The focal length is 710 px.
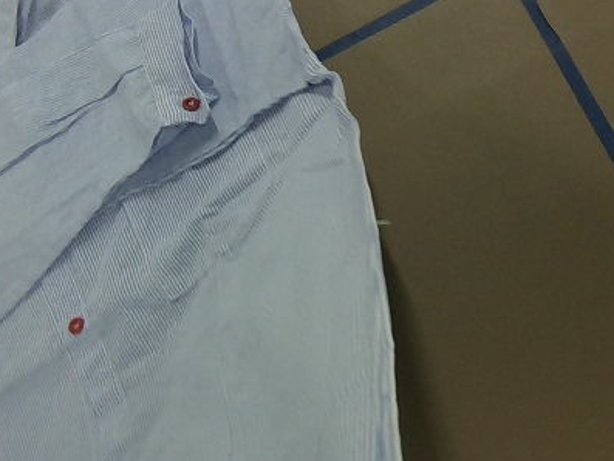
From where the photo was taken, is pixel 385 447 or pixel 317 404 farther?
pixel 317 404

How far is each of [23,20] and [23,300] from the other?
23.5cm

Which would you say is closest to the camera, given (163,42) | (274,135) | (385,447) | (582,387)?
(385,447)

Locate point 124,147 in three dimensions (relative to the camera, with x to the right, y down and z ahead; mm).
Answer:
(-138, -63, 550)

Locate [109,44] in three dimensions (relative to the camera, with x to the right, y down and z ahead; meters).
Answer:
(-0.155, -0.147, 0.573)

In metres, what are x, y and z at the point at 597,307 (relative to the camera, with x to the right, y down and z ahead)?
(0.176, 0.046, 0.423)

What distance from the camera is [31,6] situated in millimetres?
608

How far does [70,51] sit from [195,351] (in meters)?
0.268

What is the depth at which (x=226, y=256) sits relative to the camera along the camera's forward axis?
506mm

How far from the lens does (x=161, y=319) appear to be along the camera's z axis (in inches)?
20.06

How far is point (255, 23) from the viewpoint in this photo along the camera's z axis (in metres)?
0.534

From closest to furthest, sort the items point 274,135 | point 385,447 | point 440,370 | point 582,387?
point 385,447, point 582,387, point 440,370, point 274,135

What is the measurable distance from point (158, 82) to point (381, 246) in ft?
0.704

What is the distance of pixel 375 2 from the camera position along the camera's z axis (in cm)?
51.7

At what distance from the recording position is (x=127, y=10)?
0.577m

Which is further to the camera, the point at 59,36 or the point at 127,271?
the point at 59,36

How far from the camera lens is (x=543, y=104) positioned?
461mm

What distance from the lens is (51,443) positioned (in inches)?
20.26

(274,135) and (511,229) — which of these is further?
(274,135)

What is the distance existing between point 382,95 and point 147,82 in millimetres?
181

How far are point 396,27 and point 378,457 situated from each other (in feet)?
1.168

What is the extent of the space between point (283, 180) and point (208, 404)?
16.1cm

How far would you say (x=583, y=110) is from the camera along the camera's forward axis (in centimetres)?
45.1
